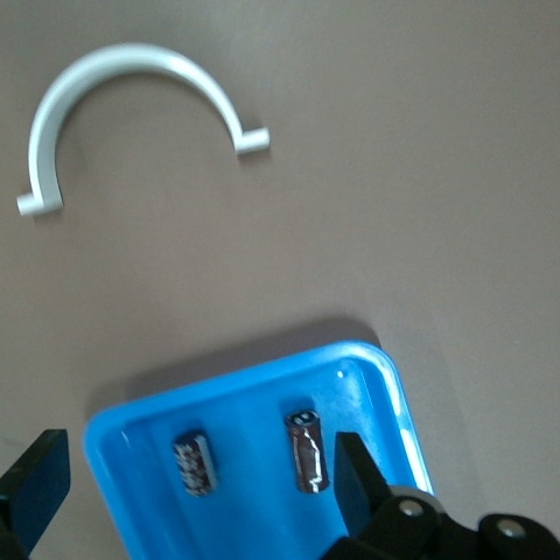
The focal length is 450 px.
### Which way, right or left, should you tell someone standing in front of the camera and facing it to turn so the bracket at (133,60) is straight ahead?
Right

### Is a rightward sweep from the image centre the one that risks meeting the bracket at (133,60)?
No

